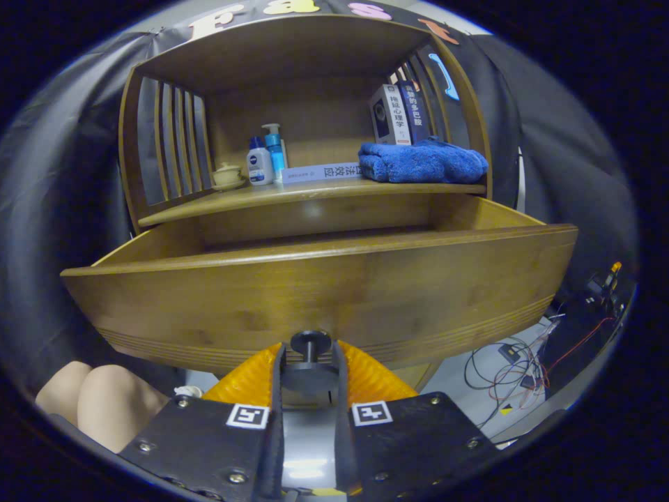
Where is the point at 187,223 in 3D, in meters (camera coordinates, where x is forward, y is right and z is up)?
(0.363, -0.273, 0.063)

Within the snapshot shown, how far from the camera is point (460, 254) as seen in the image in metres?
0.130

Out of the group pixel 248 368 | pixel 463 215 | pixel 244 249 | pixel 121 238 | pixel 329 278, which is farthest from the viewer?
pixel 121 238

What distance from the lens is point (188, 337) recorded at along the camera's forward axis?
13.4cm

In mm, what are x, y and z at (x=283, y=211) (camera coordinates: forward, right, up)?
(414, -95, 85)

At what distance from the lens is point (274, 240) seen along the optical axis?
16.85 inches

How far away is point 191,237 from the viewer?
0.374 m

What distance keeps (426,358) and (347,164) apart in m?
0.396

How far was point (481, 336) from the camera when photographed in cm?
16.0

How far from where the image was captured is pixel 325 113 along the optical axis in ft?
1.669

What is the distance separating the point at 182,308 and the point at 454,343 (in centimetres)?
21.2

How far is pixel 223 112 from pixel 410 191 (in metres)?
0.583

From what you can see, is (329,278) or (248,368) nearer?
(248,368)

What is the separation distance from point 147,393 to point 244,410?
1.250 feet

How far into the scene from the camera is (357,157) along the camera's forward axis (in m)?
0.565

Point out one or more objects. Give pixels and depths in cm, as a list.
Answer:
- flat-lying book [319, 172]: 42.3 cm
- small lidded cup [226, 174]: 46.5 cm
- drawer [319, 293]: 13.1 cm
- folded blue towel [422, 162]: 25.1 cm

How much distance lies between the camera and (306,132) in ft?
1.732

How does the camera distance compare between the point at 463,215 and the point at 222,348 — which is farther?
the point at 463,215
